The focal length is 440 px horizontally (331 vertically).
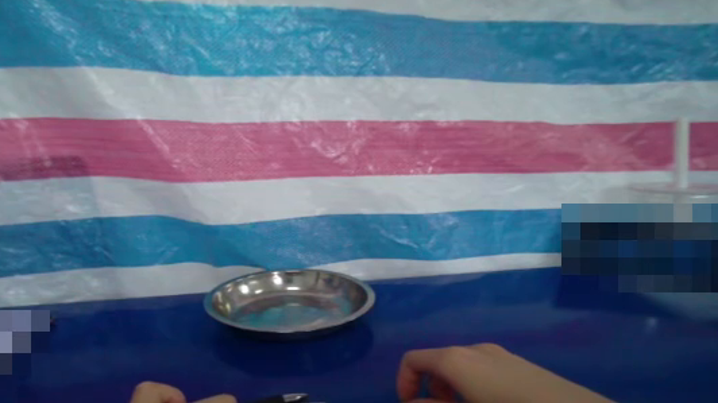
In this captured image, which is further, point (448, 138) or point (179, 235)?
point (448, 138)

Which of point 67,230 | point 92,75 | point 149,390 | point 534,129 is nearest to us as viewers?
point 149,390

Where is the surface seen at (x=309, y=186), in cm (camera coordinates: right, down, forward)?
(-5.3, -2.0, 46.7)

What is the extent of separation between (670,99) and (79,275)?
716 mm

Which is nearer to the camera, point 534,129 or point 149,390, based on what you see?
point 149,390

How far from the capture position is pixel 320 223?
0.48 meters

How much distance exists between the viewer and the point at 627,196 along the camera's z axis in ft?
1.85

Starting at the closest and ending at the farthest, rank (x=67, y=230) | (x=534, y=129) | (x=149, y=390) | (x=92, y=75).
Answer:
1. (x=149, y=390)
2. (x=92, y=75)
3. (x=67, y=230)
4. (x=534, y=129)

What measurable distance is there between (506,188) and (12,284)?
569mm

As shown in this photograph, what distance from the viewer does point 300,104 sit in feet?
1.49

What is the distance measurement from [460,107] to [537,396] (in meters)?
0.40

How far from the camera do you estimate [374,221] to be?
504mm

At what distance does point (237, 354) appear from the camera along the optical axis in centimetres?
37.4

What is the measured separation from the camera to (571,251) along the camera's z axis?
21.38 inches

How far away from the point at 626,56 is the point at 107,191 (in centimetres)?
58.7

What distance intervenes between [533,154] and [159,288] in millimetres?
465

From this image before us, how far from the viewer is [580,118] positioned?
57.0cm

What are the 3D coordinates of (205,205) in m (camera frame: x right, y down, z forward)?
(-0.148, 0.004, 0.415)

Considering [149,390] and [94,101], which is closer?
[149,390]

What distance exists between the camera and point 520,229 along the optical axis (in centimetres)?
56.7

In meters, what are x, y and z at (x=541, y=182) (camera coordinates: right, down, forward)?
(0.210, -0.025, 0.556)

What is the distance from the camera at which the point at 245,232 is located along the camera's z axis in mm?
437

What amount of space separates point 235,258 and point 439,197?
0.24m
